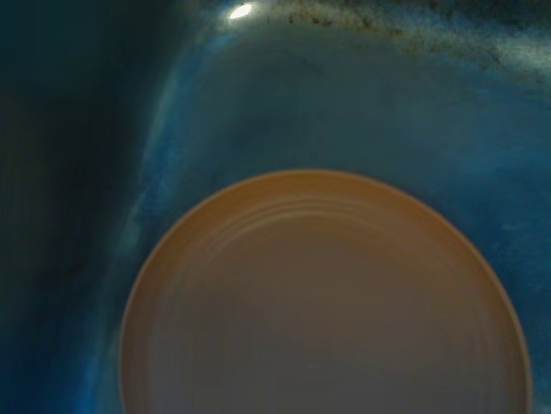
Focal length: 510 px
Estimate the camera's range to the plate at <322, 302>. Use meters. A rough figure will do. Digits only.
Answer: 0.22
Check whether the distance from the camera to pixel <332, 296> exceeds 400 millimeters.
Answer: no
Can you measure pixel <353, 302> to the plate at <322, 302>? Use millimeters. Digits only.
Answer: 13
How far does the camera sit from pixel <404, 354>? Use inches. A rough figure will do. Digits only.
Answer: 8
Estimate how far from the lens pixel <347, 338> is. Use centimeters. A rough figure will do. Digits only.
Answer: 21
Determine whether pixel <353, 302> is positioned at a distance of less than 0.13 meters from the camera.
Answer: no
